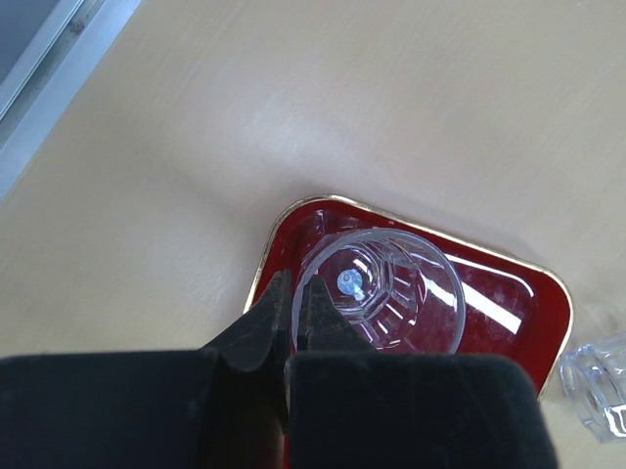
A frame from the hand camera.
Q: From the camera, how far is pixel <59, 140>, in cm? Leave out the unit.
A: 20.0
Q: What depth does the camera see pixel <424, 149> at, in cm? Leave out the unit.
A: 20.6
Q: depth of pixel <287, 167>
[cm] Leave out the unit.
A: 20.4
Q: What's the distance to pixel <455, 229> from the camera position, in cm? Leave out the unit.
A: 21.1
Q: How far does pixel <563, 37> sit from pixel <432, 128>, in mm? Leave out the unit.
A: 84
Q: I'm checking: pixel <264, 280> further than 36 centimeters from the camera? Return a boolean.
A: false
